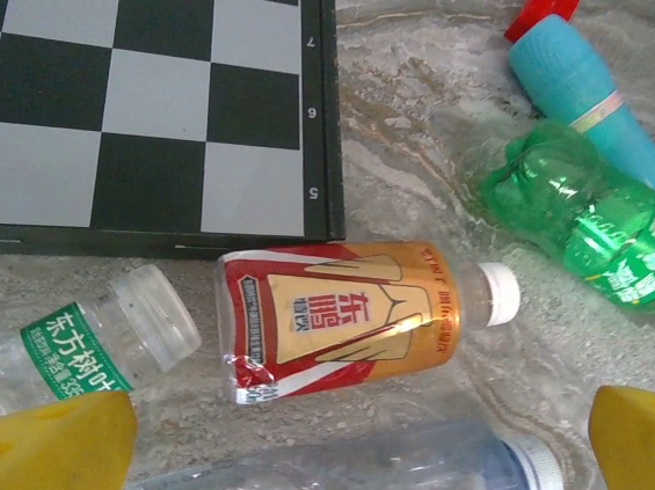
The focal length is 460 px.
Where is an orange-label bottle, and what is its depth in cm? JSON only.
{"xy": [348, 330], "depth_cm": 16.6}
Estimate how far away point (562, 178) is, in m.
0.22
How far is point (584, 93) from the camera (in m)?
0.27
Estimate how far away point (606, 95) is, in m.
0.27
